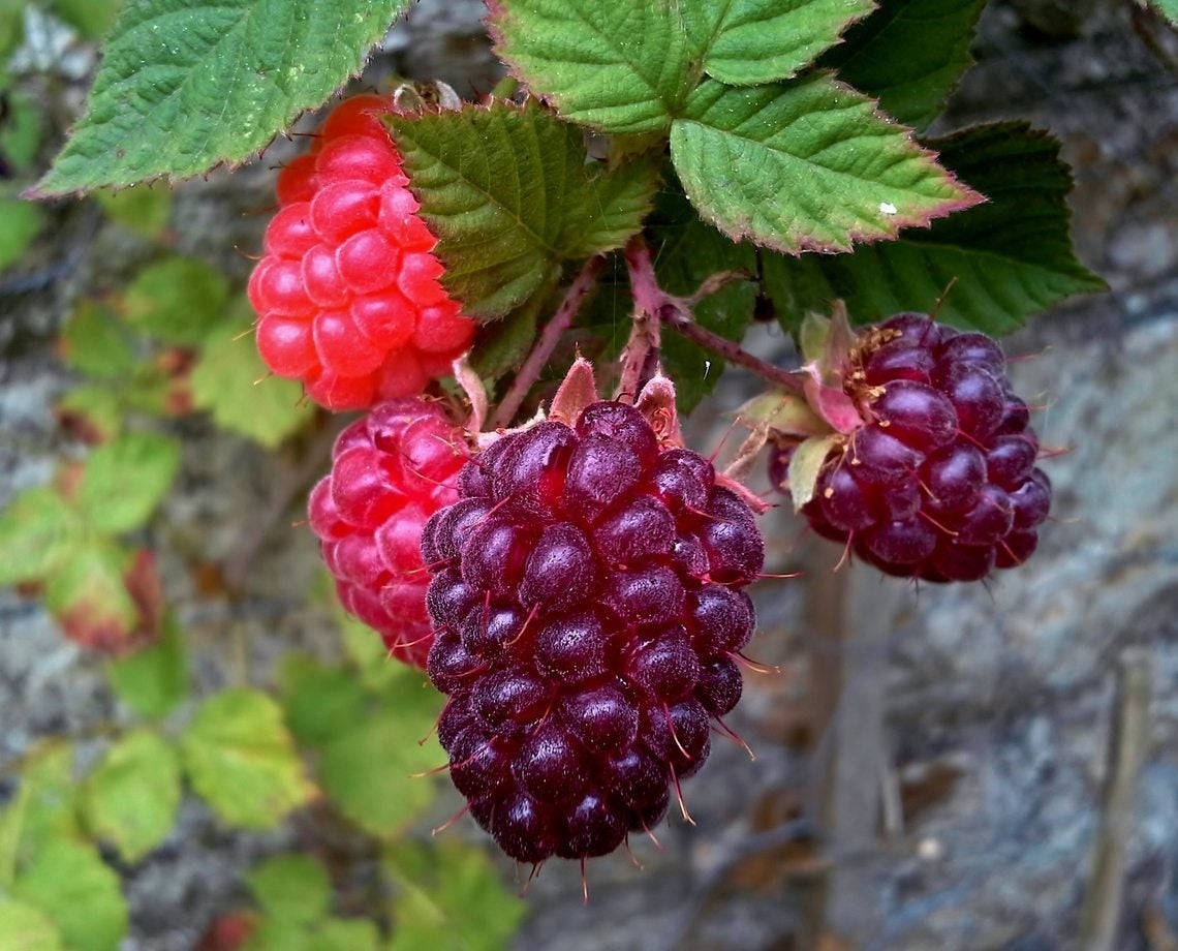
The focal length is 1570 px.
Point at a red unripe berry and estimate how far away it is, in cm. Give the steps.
Pixel: (353, 272)
Endpoints: (337, 108), (368, 404)
Size in pixels = sqrt((368 - 337)^2 + (404 - 108)^2) = 298 px
Physical size ≈ 2.3 cm
Distance = focal length * physical size / size in pixels = 1570 * 2.3 / 298 = 12.1 cm
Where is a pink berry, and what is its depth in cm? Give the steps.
Pixel: (388, 518)
Endpoints: (390, 652), (395, 402)
Size in pixels = sqrt((395 - 390)^2 + (652 - 402)^2) = 250 px
Physical size ≈ 1.9 cm
Distance = focal length * physical size / size in pixels = 1570 * 1.9 / 250 = 11.9 cm
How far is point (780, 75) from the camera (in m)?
0.112
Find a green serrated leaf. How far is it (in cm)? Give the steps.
Pixel: (960, 245)
Endpoints: (779, 316), (1066, 205)
Size in pixels = sqrt((1066 - 779)^2 + (316 - 205)^2) = 308 px
Physical size ≈ 2.6 cm
Distance = focal length * physical size / size in pixels = 1570 * 2.6 / 308 = 13.3 cm
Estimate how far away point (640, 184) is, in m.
0.117
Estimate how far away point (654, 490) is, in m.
0.103
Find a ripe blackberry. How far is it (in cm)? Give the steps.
Pixel: (585, 629)
Endpoints: (549, 855), (620, 405)
Size in pixels = sqrt((620 - 549)^2 + (855 - 405)^2) = 456 px
Physical size ≈ 3.0 cm
Distance = focal length * physical size / size in pixels = 1570 * 3.0 / 456 = 10.3 cm
